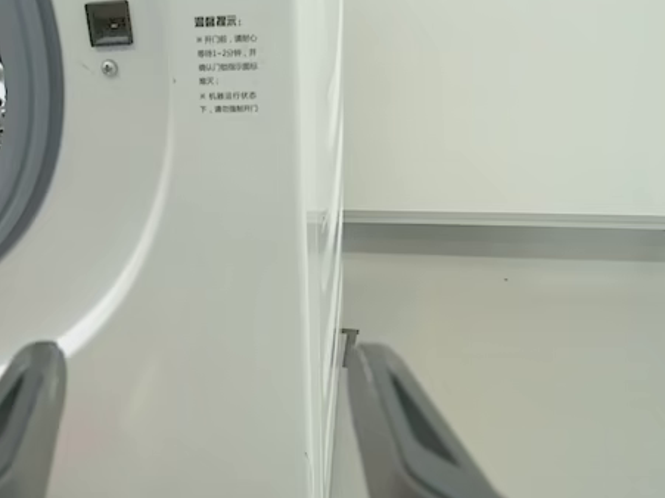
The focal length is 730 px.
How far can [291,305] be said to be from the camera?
15.30 inches

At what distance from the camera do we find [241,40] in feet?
1.053

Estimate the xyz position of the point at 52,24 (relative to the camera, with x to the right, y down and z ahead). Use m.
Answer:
(-0.134, -0.109, 0.338)

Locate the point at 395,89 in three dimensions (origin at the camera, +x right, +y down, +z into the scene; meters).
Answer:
(0.074, -0.196, 0.951)

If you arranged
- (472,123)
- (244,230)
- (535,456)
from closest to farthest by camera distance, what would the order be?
(244,230), (535,456), (472,123)

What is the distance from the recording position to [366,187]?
1022 mm

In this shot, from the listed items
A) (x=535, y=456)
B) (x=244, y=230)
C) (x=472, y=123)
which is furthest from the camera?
(x=472, y=123)

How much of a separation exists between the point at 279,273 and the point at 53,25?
0.166m

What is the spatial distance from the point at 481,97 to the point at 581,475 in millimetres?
460

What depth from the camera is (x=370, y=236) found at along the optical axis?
1133 millimetres

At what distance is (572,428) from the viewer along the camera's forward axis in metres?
0.769

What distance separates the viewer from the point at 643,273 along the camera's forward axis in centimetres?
103.9

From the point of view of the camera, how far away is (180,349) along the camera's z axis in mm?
405

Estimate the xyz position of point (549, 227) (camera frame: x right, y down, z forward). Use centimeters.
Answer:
(30.5, -2.8, 114.5)

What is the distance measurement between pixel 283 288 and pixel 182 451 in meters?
0.142

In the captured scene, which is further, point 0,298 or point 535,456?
point 535,456

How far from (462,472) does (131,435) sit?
396mm

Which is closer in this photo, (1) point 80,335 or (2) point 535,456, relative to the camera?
(1) point 80,335

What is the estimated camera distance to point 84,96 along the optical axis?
0.352m

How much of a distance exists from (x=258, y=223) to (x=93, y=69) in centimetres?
11.1

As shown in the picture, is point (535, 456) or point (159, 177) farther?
point (535, 456)

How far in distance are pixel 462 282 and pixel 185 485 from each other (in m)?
0.627

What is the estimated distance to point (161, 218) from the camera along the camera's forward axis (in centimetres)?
36.4
